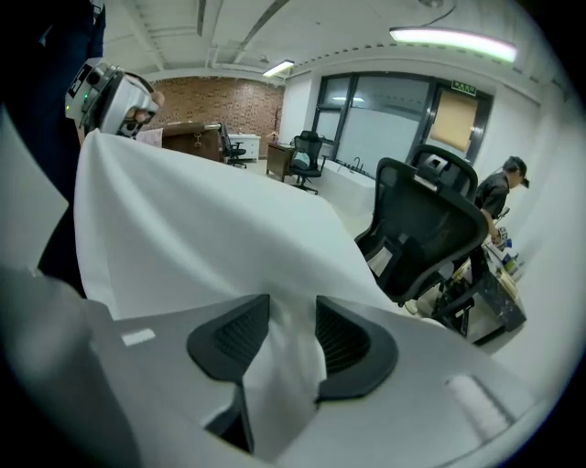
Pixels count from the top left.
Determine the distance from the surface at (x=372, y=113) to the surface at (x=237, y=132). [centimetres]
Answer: 338.6 cm.
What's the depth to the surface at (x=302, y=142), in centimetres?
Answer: 223.9 cm.
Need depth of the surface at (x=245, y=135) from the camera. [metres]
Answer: 3.161 m.
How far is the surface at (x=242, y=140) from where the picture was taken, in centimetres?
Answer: 316.3 cm.
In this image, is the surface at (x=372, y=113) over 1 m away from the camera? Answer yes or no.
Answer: Yes.
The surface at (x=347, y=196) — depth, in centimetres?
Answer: 217.5 cm.
